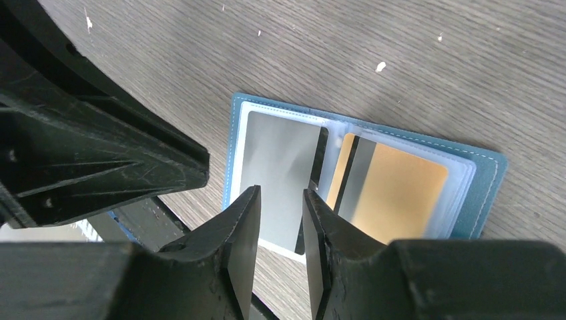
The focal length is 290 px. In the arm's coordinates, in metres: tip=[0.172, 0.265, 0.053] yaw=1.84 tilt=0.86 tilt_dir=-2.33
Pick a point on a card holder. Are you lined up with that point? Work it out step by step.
Card holder: pixel (288, 138)
Spot straight below the gripper: (306, 181)
Gap right in the image ~ -0.013 m
Gap up in the image ~ 0.025 m
Image right, in the arm's axes = (cos(yaw), sin(yaw)) = (cos(1.84), sin(1.84)) = (-0.266, 0.964)
Image up, in the arm's axes = (-sin(yaw), cos(yaw)) = (-0.964, -0.266)
Move = gap right * image right + gap up * image up = -0.013 * (-0.266, 0.964) + 0.025 * (-0.964, -0.266) = (-0.021, -0.019) m
Goal = tip + move = (0.172, 0.265) + (-0.021, -0.019) = (0.151, 0.246) m
Distance to move = sqrt((-0.021)**2 + (-0.019)**2) = 0.028 m
Lined up (within 0.02 m)? 0.028 >= 0.02, so no
